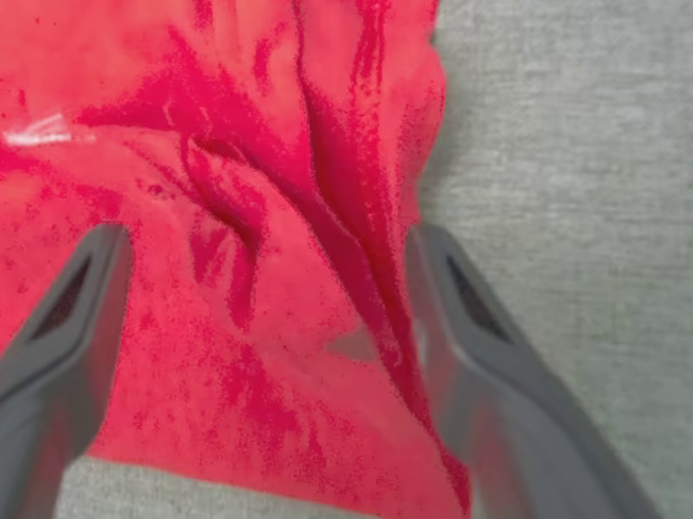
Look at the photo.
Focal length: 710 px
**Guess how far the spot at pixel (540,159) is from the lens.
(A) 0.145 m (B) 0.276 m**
A

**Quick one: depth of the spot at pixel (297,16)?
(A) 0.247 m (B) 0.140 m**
B

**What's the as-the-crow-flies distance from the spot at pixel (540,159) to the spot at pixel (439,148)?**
0.020 m.

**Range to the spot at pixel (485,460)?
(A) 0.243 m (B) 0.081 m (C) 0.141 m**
B

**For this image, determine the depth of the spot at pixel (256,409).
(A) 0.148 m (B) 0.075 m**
A

